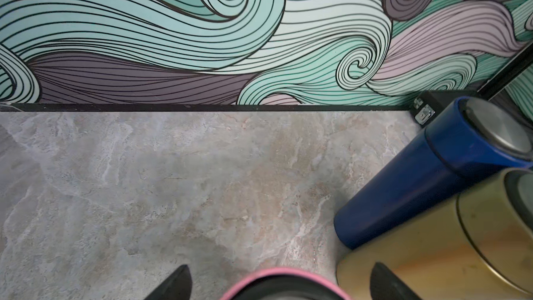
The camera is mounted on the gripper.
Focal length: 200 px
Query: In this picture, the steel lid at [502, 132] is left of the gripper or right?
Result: right
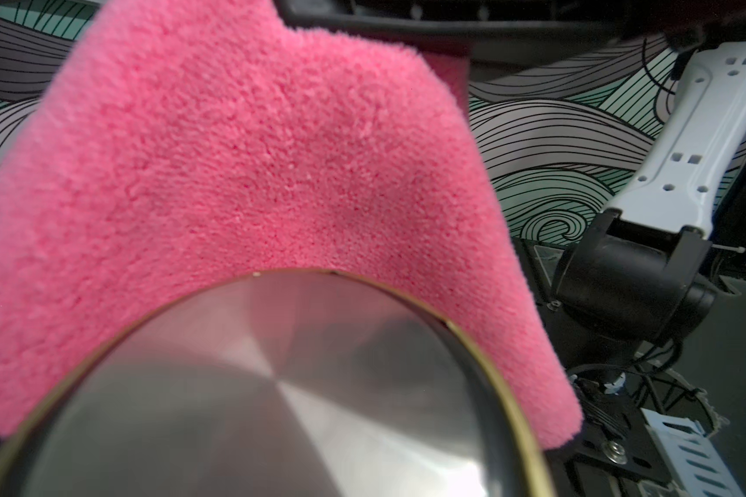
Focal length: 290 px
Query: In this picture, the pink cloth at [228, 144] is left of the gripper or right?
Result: left
